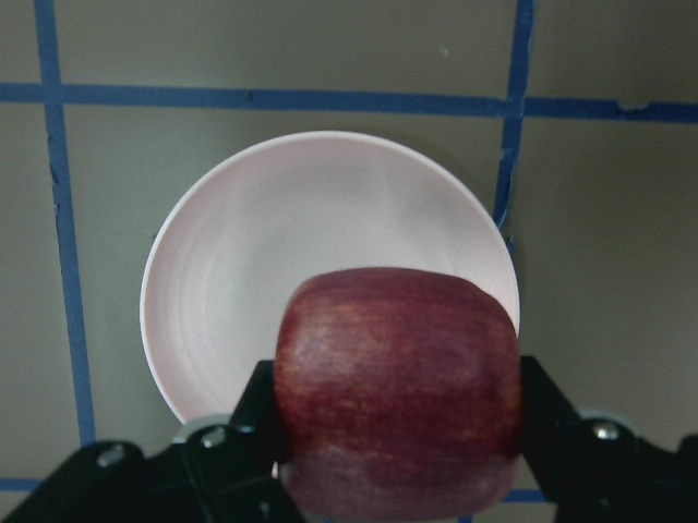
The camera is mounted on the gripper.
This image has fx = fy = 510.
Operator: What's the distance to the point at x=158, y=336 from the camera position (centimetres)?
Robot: 27.0 cm.
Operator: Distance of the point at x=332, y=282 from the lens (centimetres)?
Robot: 14.7 cm.
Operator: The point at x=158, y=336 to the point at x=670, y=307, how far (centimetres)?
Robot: 28.6 cm.
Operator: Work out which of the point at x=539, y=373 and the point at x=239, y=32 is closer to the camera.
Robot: The point at x=539, y=373.
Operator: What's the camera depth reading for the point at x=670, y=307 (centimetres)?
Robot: 29.3 cm.
